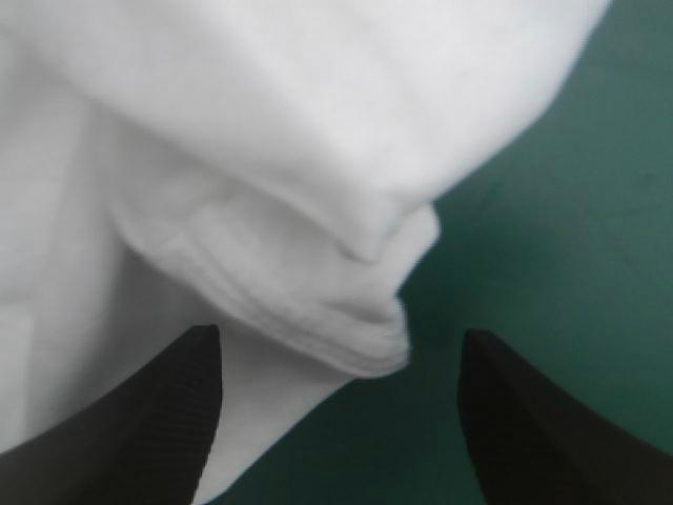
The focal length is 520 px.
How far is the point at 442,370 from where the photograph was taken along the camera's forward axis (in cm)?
14.2

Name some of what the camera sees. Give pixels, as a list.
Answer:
- T-shirt [264, 126]

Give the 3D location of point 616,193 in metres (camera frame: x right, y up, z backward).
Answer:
(0.069, 0.009, -0.128)

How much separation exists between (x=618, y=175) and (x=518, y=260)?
0.03 meters

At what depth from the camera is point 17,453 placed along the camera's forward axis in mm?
69

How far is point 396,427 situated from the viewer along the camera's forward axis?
0.482 feet

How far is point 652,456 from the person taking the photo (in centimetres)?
7.2

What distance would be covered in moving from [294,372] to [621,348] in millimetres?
87

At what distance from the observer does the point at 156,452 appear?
83mm

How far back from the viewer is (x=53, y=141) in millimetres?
125

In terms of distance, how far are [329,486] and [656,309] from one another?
102 mm

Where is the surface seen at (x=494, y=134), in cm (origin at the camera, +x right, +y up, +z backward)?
(3.7, 2.2, -12.2)

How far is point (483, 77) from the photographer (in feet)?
0.39

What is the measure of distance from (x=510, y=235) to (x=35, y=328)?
12.5cm

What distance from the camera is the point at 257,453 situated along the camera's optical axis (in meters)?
0.14
